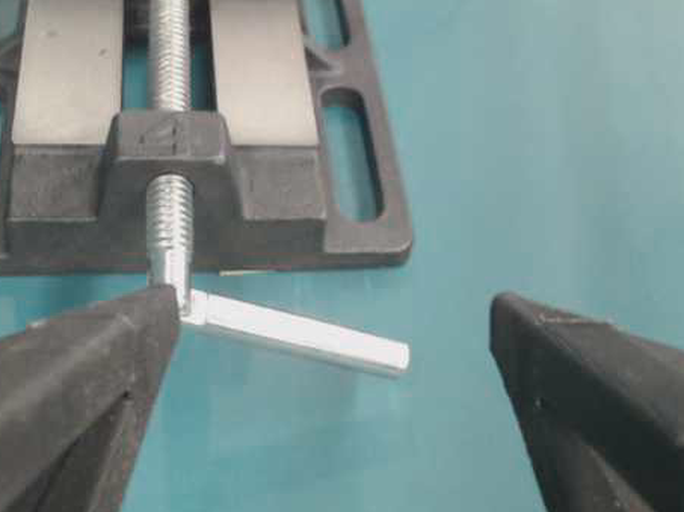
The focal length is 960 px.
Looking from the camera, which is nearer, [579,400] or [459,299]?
[579,400]

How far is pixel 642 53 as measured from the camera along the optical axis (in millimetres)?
438

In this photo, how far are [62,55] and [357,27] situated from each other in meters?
0.128

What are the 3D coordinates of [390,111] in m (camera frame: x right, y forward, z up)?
(0.020, 0.391, 0.059)

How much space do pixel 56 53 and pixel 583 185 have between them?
0.205 meters

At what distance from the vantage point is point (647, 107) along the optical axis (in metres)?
0.414

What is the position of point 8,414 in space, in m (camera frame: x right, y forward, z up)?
(-0.033, 0.095, -0.016)

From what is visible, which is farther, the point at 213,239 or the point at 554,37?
the point at 554,37

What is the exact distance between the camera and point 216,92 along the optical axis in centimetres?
34.0

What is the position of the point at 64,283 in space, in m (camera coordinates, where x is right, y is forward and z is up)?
(-0.092, 0.316, -0.009)

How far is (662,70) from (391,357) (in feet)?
0.739

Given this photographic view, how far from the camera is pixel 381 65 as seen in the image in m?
0.408

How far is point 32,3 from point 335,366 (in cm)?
17.7

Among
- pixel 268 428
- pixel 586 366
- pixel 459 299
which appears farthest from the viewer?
pixel 459 299

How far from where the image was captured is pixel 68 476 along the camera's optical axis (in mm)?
132

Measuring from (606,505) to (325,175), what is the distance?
0.232 m

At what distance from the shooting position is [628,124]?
15.99 inches

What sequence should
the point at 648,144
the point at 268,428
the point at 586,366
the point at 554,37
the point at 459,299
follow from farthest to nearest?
the point at 554,37 → the point at 648,144 → the point at 459,299 → the point at 268,428 → the point at 586,366

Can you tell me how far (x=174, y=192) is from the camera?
0.285m

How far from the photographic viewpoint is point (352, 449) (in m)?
0.294

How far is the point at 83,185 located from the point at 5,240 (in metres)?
0.032

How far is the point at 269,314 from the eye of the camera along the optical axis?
0.899ft

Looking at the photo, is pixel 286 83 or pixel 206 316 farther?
pixel 286 83
